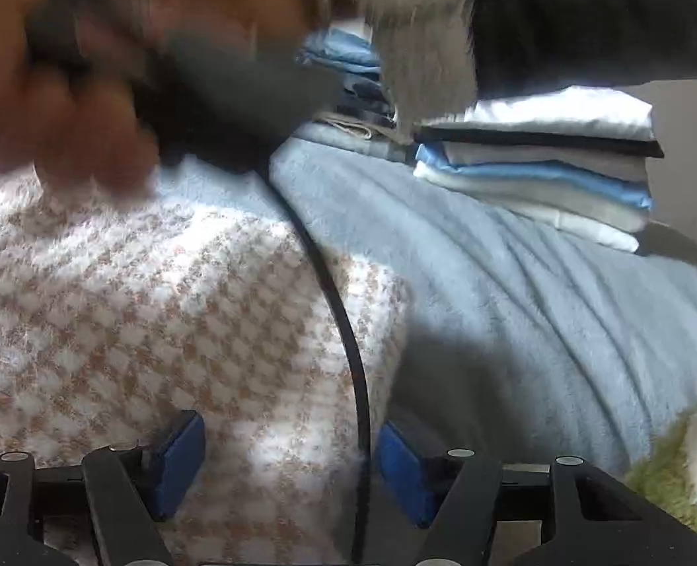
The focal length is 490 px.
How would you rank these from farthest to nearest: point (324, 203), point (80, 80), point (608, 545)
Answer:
point (324, 203) → point (80, 80) → point (608, 545)

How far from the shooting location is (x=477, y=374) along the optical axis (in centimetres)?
27.7

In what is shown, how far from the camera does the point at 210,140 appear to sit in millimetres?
124

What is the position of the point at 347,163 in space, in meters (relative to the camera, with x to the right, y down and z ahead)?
(0.000, -0.143, 0.577)

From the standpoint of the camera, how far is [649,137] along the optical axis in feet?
1.412

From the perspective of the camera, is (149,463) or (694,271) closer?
(149,463)

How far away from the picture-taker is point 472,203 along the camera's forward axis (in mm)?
544

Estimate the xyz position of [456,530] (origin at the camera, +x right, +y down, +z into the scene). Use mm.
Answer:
(19, 40, 73)

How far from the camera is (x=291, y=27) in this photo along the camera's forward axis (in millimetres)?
118

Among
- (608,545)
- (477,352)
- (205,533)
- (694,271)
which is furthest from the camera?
(694,271)

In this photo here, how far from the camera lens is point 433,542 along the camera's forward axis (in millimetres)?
70

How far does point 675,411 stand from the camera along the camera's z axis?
0.287m

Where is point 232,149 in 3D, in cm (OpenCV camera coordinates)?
(-3.1, -3.6, 12.7)

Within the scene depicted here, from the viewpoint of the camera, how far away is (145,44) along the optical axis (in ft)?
0.334

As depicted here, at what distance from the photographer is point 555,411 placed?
267 millimetres

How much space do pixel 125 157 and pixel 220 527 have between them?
0.335 feet

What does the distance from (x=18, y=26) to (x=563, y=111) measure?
50.6 centimetres

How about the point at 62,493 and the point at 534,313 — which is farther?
the point at 534,313

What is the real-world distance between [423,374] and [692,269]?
542mm

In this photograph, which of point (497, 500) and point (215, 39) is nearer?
point (497, 500)

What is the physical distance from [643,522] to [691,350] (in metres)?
0.393

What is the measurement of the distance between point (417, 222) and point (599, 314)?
18.5 centimetres

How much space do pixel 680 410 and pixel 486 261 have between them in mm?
203
